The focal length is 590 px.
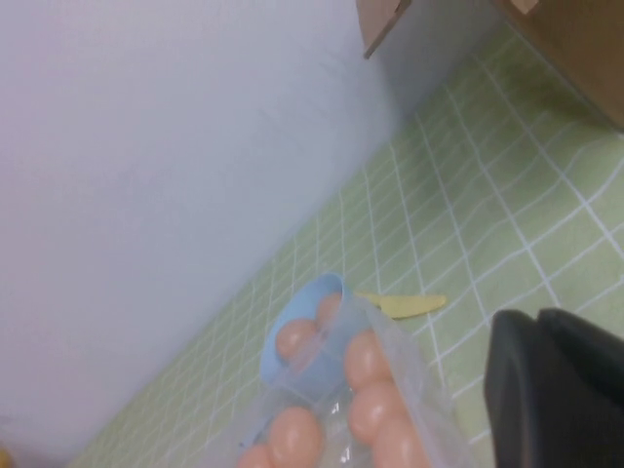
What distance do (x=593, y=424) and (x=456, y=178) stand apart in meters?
0.47

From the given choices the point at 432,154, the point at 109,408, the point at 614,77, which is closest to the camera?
the point at 614,77

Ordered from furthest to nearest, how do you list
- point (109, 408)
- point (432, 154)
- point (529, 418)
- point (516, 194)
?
point (109, 408) → point (432, 154) → point (516, 194) → point (529, 418)

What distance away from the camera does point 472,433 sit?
34.4 cm

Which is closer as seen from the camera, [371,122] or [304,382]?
[304,382]

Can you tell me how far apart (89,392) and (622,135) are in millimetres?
887

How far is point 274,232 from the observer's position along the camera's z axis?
2.651 ft

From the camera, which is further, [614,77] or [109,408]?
[109,408]

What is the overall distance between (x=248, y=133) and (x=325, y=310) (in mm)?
310

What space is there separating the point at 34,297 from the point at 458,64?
66.0 centimetres

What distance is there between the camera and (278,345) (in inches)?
21.02

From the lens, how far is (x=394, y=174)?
64.7 centimetres

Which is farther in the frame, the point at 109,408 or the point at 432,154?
the point at 109,408

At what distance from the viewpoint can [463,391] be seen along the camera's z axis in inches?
14.51

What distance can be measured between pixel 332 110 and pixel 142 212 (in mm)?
286

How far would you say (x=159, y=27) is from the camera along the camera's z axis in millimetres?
646

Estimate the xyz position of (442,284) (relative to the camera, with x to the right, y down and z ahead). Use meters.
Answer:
(0.105, 0.033, 0.451)

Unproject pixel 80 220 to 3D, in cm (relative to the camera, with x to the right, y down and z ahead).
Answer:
(-29.7, -2.6, 78.9)

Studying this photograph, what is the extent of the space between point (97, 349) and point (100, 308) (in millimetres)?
89

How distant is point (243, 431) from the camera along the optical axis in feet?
1.68

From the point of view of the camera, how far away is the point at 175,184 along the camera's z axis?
29.91 inches

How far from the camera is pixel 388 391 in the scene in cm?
36.7

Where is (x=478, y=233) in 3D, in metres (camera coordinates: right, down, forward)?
(0.132, -0.005, 0.450)
